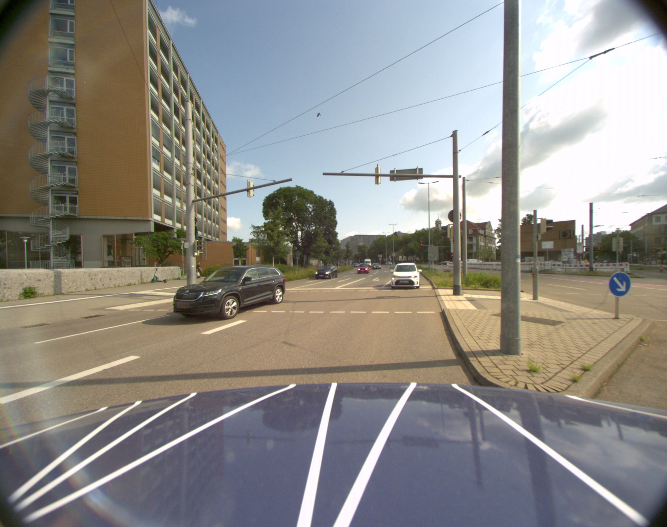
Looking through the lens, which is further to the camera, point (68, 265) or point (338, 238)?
point (338, 238)

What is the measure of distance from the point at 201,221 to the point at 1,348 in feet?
168

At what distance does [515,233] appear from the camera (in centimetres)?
4097

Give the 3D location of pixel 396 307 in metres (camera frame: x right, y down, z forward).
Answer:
(2.22, 1.46, 8.38)

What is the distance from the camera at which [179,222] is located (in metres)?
40.4

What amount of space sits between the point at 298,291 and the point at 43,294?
13.2 metres

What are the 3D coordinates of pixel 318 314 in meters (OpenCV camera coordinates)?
(-0.57, 1.68, 8.11)

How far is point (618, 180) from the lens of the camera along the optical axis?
217 cm

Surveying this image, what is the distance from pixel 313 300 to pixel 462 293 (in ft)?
22.9

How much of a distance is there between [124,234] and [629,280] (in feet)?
187

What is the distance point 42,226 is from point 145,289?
25.0m

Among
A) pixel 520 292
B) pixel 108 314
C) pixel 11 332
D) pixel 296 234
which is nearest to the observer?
pixel 11 332

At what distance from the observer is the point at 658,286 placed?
1323cm

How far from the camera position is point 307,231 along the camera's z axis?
194 ft

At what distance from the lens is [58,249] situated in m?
28.3

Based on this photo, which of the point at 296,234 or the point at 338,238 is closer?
the point at 296,234

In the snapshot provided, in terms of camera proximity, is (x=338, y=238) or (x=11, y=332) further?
(x=338, y=238)

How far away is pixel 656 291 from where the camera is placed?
37.6ft

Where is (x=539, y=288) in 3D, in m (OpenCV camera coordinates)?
(11.88, 1.28, 13.60)

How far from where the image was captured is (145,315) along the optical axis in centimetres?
902

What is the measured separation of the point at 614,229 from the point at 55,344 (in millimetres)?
10140

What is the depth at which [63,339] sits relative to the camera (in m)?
6.11

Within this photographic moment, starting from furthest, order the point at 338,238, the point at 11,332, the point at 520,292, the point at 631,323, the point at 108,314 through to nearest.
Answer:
the point at 338,238 → the point at 520,292 → the point at 108,314 → the point at 11,332 → the point at 631,323
